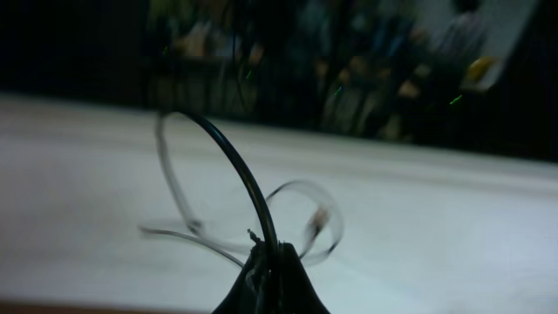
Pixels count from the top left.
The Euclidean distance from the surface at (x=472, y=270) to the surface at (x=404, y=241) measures sixteen centimetres.
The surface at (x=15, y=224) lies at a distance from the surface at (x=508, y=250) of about eighty-one centimetres.
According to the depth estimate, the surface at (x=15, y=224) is forty-four centimetres from the camera.
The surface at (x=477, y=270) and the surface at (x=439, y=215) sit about seventeen centimetres from each other.
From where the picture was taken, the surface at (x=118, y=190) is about forty-one centimetres away.
